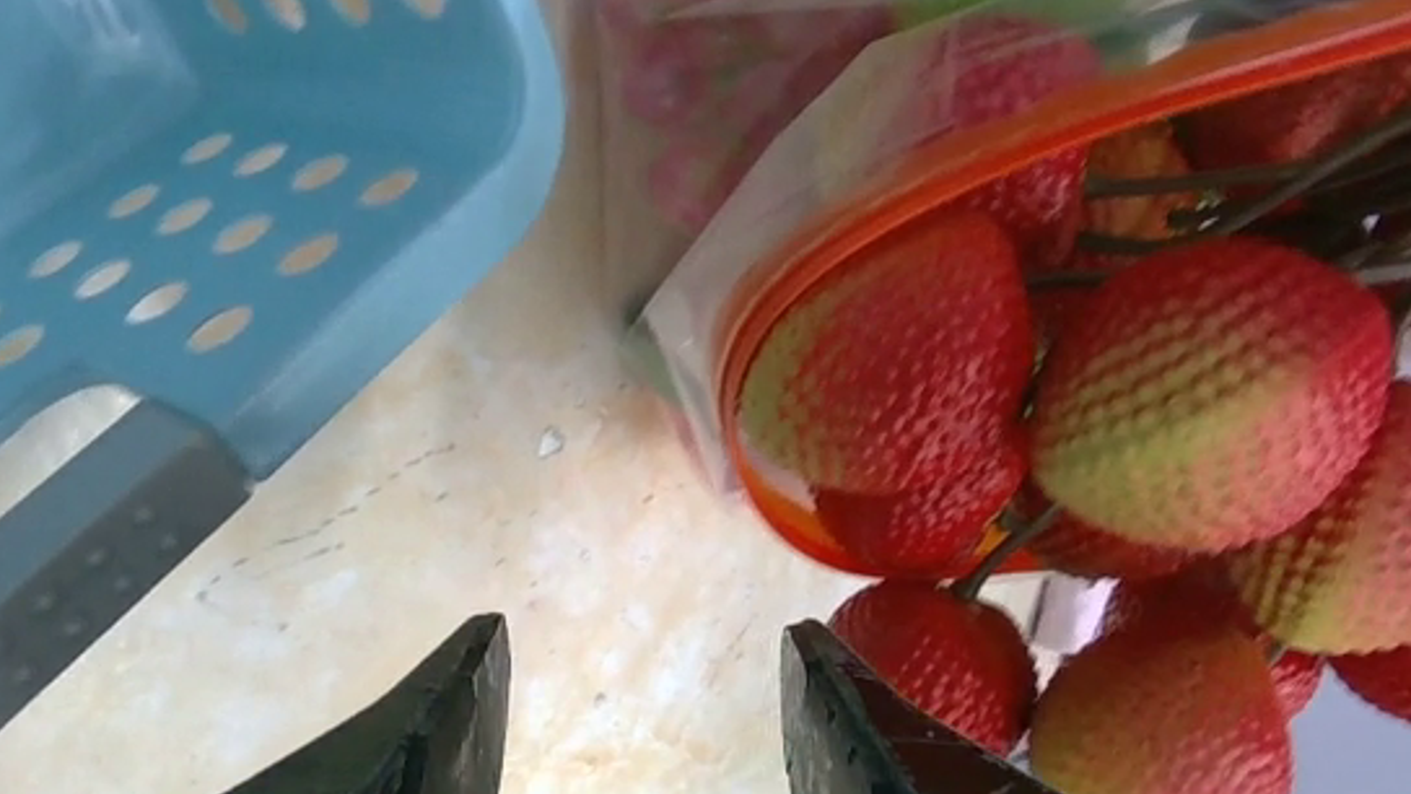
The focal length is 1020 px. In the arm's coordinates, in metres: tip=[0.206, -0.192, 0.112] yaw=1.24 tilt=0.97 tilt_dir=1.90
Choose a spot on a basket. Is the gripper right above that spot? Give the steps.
Basket: at (188, 146)
Going straight down, the gripper lands at: (286, 499)
Error right in the picture: about -0.021 m
Error up in the picture: about 0.070 m
Picture right, in the arm's axes = (cos(yaw), sin(yaw)) = (cos(1.24), sin(1.24)) = (0.325, 0.946)
Picture up, in the arm's axes = (-sin(yaw), cos(yaw)) = (-0.946, 0.325)
Move = error right * picture right + error up * picture up = -0.021 * (0.325, 0.946) + 0.070 * (-0.946, 0.325) = (-0.073, 0.003) m
Target = tip + move = (0.206, -0.192) + (-0.073, 0.003) = (0.133, -0.189) m
Length of the move = sqrt((-0.073)^2 + 0.003^2) = 0.073 m
Lined up (within 0.02 m)? 0.073 >= 0.02, so no
